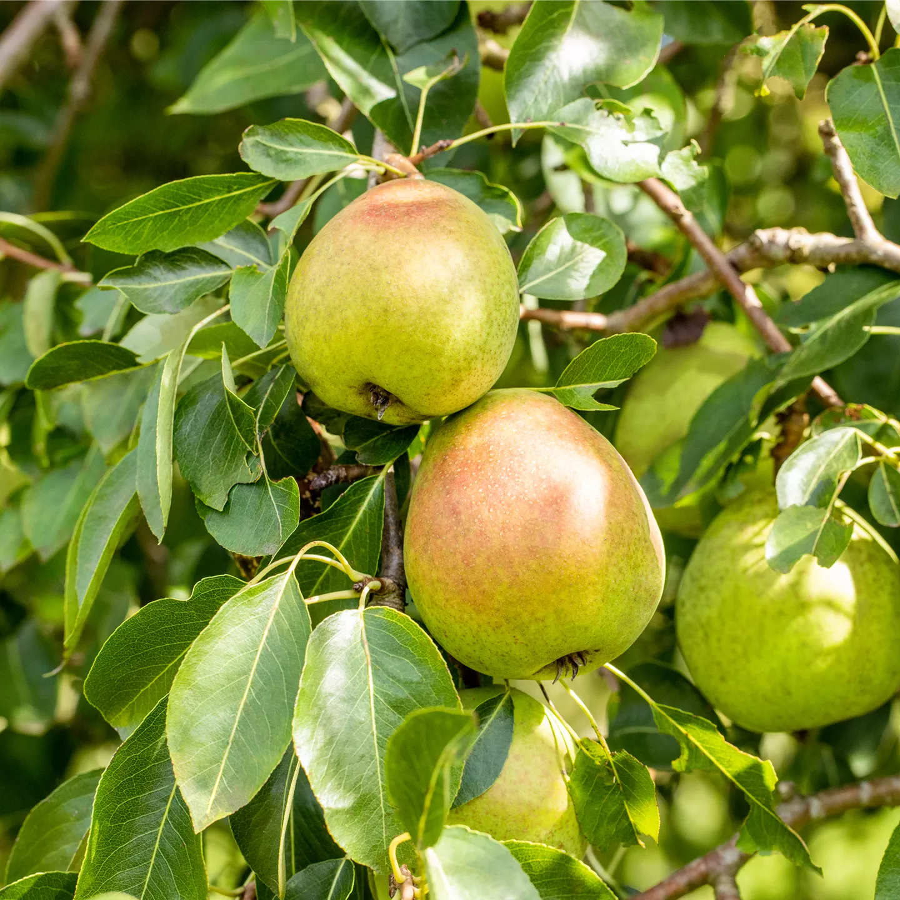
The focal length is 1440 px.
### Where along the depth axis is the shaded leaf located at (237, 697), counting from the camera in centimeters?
36.0

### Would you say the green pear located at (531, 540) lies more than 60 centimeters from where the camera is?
No.

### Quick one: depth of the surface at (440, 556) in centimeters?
37.8

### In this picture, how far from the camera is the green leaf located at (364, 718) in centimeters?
35.8

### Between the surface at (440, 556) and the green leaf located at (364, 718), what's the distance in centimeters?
4.8

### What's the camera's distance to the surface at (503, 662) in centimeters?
38.2

